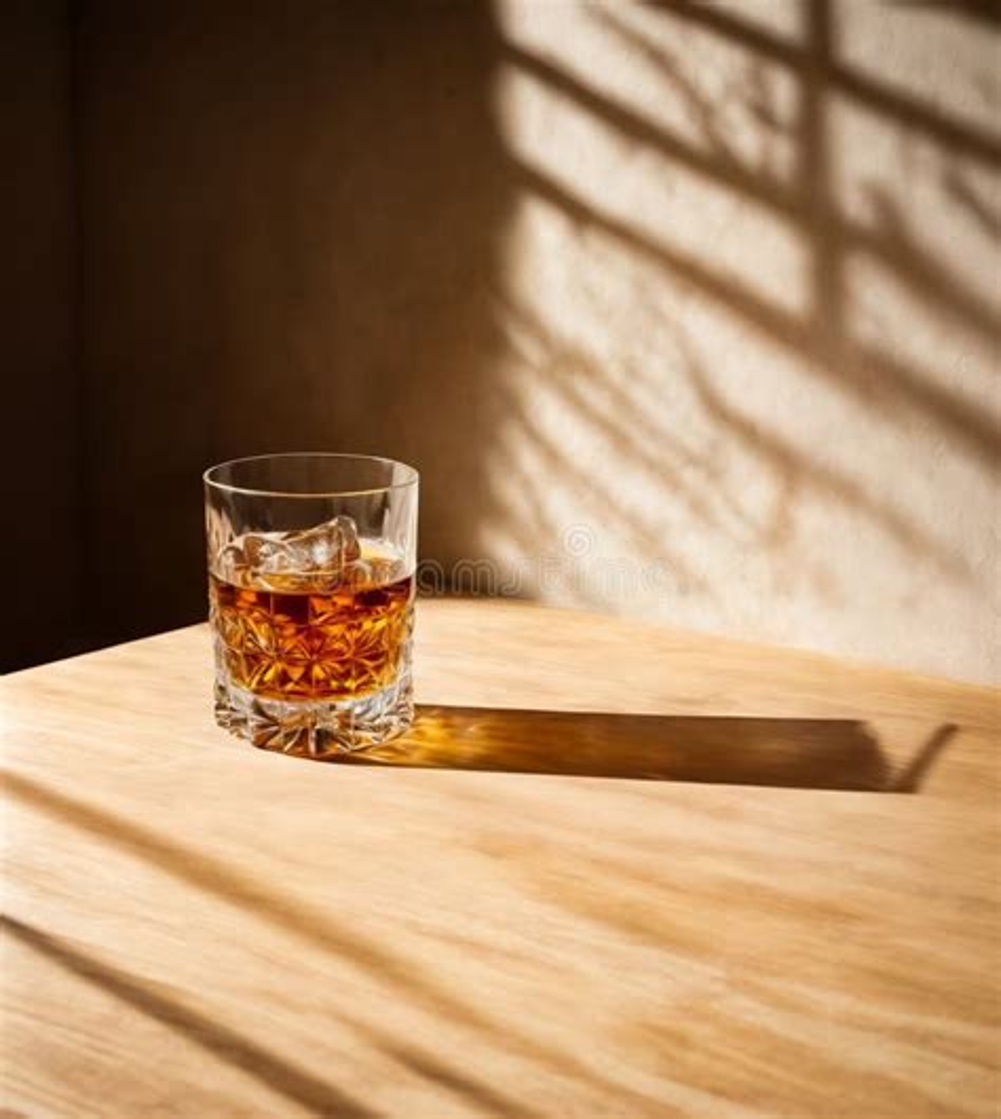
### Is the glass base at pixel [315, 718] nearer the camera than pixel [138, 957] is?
No

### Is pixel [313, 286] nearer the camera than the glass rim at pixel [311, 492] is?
No

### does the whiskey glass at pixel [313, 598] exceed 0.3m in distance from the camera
Yes

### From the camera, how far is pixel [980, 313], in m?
0.845m

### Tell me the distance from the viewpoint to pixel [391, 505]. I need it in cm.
79.2cm

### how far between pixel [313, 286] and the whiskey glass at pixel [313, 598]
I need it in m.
0.332m

